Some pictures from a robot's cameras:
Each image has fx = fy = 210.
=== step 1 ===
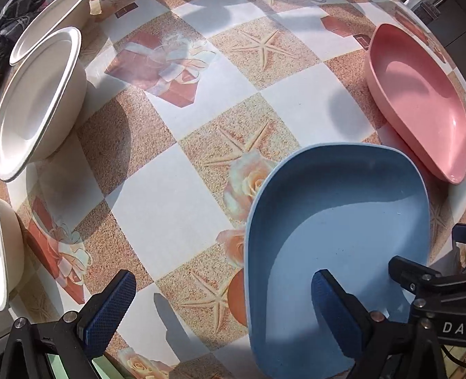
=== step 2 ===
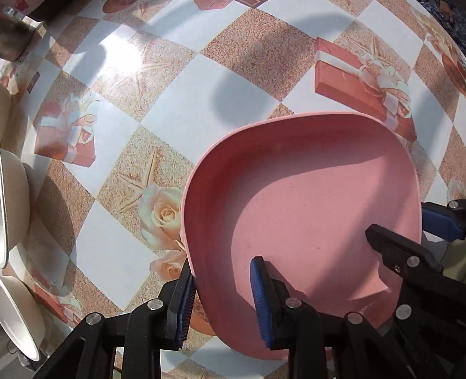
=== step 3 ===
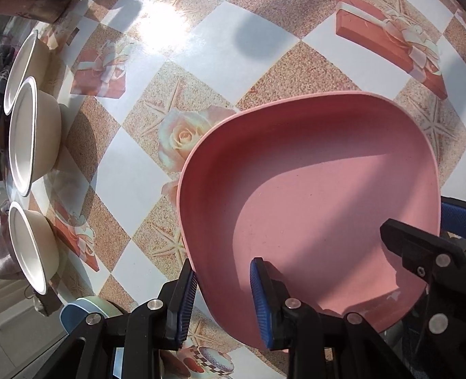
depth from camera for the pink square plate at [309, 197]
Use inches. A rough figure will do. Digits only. 4
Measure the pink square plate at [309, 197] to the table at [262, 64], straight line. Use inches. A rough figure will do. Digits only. 3
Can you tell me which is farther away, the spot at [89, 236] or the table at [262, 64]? spot at [89, 236]
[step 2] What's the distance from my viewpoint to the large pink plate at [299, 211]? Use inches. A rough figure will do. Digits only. 4
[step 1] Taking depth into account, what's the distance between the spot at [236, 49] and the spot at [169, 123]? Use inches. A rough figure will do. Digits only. 3
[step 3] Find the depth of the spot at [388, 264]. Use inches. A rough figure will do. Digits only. 4
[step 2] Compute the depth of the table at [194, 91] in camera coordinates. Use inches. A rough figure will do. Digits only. 5
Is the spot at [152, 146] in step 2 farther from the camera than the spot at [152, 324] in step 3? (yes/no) yes
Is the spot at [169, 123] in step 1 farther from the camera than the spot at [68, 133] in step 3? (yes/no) no
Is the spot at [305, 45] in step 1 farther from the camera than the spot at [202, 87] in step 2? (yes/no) yes
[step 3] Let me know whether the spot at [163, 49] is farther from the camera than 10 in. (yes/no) no
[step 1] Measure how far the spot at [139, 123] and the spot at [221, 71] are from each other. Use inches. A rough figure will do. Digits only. 3
